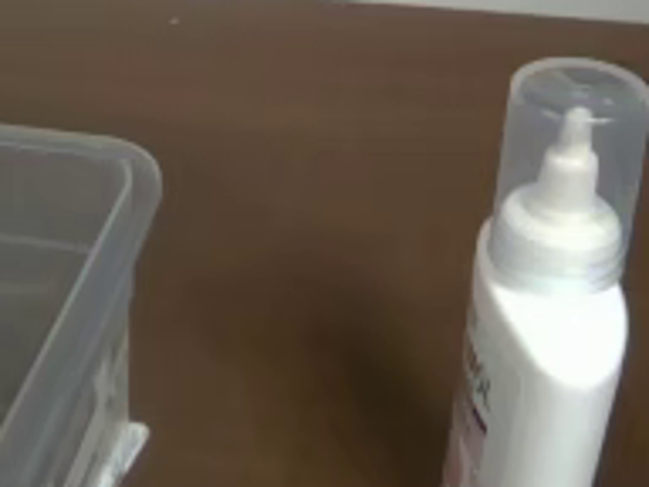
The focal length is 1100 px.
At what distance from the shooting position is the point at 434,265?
16.51 inches

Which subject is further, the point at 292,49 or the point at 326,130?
the point at 292,49

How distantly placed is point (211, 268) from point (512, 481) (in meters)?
0.178

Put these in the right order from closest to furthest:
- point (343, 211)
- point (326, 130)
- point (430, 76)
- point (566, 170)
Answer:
point (566, 170) → point (343, 211) → point (326, 130) → point (430, 76)

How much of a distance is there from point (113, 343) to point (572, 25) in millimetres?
414

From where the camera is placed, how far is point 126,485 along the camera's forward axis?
32.4 cm

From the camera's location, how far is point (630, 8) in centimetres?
61.3

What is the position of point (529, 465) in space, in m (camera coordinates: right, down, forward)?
(0.046, 0.049, 0.255)

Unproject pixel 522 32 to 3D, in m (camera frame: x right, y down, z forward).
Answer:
(0.109, -0.117, 0.597)

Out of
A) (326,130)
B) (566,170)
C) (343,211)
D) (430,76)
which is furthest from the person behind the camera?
(430,76)

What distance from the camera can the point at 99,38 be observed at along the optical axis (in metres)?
0.567

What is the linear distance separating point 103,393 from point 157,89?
27.4 cm

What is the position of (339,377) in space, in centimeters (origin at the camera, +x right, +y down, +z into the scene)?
(0.5, 4.3, 36.7)

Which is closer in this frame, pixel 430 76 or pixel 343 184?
pixel 343 184

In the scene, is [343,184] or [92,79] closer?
[343,184]

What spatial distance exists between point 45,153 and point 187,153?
0.196 m

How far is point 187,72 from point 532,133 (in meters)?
0.326

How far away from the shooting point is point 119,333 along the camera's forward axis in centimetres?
28.3

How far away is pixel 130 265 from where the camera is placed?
260 millimetres

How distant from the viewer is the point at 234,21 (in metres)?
0.591

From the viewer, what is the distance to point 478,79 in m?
0.548

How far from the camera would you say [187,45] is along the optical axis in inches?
22.23

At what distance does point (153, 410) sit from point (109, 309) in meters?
0.106
